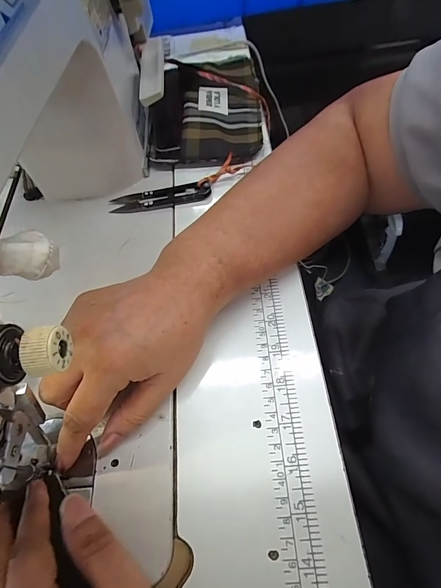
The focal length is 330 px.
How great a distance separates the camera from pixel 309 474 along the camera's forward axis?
207 millimetres

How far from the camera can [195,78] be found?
15.71 inches

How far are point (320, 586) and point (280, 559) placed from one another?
0.077 feet

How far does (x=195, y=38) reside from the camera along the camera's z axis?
517 millimetres

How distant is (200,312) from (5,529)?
16.7 centimetres

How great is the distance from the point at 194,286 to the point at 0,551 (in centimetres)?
18.2

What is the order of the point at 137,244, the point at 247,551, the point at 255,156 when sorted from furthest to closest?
the point at 255,156 → the point at 137,244 → the point at 247,551

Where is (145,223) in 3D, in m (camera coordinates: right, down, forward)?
(-0.074, -0.070, 0.329)

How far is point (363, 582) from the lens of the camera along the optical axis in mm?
179

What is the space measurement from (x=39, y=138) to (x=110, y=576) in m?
0.32

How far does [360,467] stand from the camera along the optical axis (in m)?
0.29

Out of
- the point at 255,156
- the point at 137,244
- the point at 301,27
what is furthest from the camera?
the point at 301,27

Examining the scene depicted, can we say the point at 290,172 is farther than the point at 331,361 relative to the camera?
No

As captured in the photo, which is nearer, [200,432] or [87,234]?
[200,432]

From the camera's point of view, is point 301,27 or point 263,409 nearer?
point 263,409

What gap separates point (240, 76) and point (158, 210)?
0.25 m

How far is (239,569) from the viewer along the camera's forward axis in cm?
18.7

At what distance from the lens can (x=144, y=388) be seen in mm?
220

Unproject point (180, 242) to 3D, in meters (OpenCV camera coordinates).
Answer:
(-0.029, -0.038, 0.242)

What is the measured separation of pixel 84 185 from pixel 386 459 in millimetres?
361

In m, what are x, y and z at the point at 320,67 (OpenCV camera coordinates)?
(0.223, -0.503, 0.742)

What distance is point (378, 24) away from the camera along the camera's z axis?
25.57 inches

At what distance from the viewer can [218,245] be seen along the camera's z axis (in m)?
0.24
